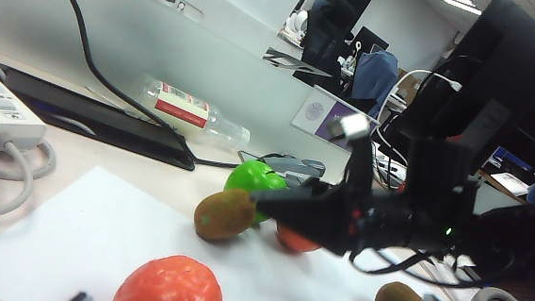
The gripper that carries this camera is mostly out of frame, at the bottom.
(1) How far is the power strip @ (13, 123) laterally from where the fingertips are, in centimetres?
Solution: 24.9 cm to the left
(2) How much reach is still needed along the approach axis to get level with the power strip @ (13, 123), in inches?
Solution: 10.8 in
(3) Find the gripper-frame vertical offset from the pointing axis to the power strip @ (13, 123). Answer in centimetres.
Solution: 10.4 cm down
